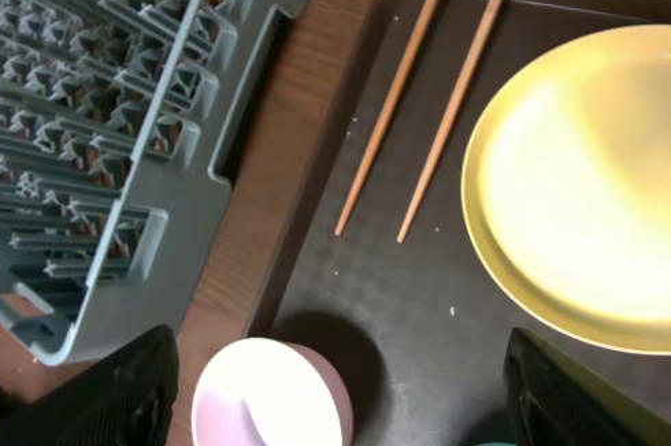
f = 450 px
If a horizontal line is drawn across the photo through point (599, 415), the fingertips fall above it.
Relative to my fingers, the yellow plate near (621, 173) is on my right.
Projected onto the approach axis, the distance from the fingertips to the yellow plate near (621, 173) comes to 176 millimeters.
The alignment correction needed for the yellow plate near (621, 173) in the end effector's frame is 169 millimeters right and 22 millimeters down.
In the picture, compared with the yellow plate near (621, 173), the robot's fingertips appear lower.
